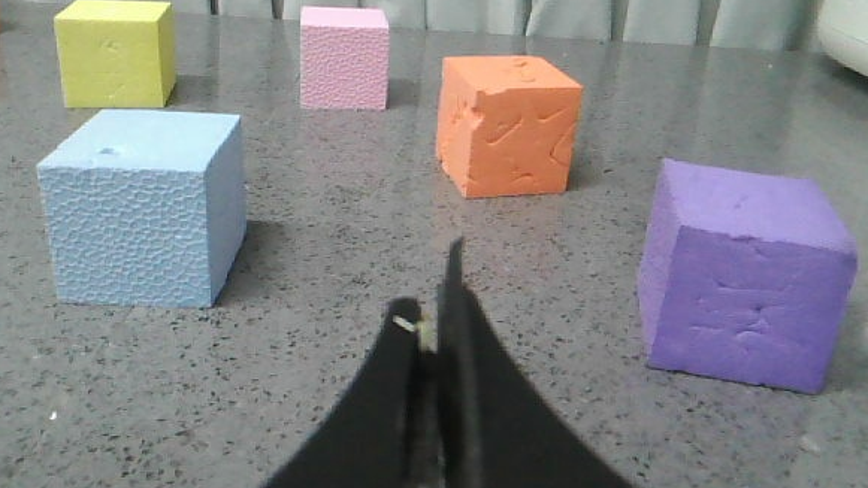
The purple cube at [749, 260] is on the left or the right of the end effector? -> Right, judging by the image.
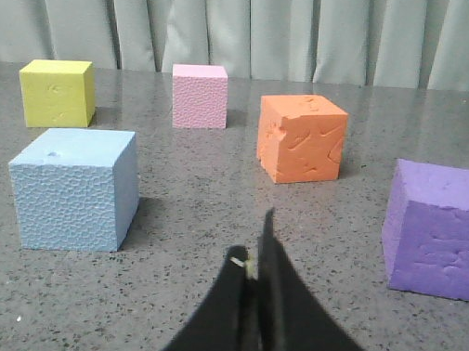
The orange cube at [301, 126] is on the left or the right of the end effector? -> Right, judging by the image.
